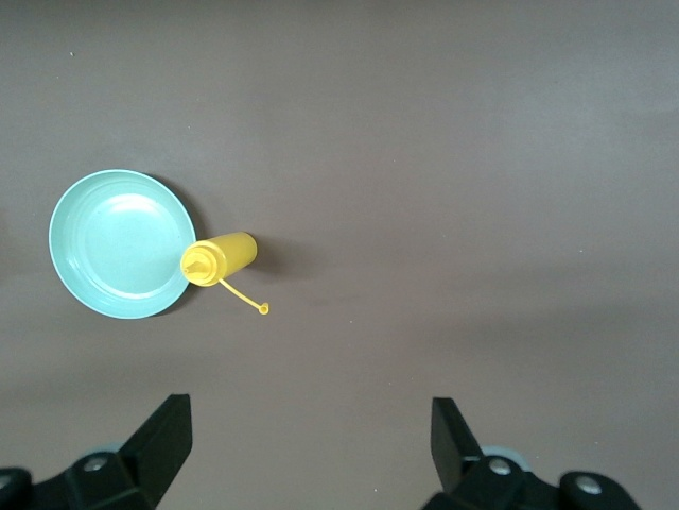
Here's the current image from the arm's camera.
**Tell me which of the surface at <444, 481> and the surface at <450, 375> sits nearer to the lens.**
The surface at <444, 481>.

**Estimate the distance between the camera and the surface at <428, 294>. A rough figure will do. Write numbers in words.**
Twenty-two inches.

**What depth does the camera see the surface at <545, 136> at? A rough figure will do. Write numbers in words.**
Twenty-one inches.

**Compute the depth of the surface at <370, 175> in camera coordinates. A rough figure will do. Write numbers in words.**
Twenty-one inches.

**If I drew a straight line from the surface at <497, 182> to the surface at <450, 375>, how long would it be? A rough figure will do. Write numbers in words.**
Eleven inches.

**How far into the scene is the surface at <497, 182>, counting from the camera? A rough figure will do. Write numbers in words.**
Twenty-one inches.

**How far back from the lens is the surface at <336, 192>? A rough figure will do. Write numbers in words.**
Twenty-one inches.

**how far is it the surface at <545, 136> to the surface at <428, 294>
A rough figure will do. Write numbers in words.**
Ten inches.

